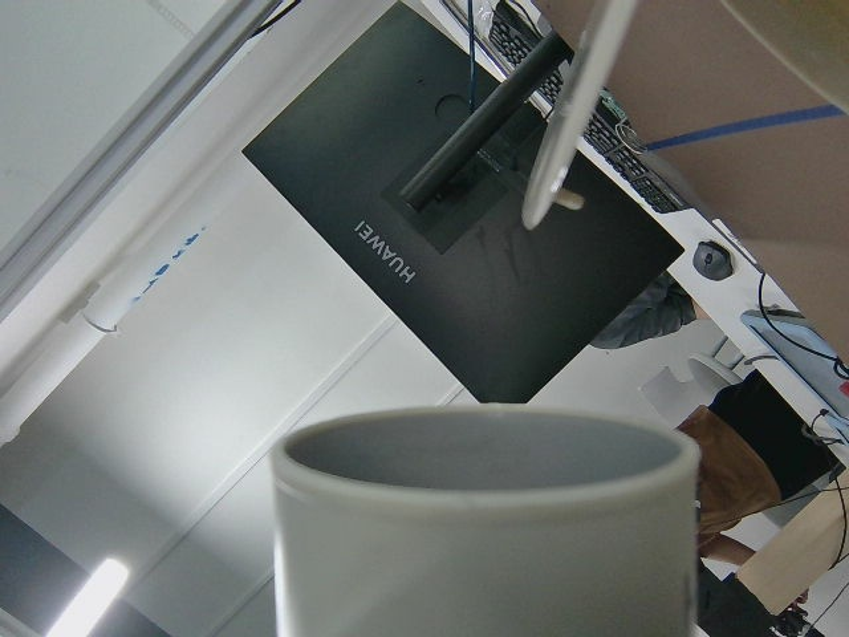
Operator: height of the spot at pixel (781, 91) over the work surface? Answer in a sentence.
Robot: It's 0.0 centimetres up.
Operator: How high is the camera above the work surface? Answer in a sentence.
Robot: The camera is at 26.1 centimetres.
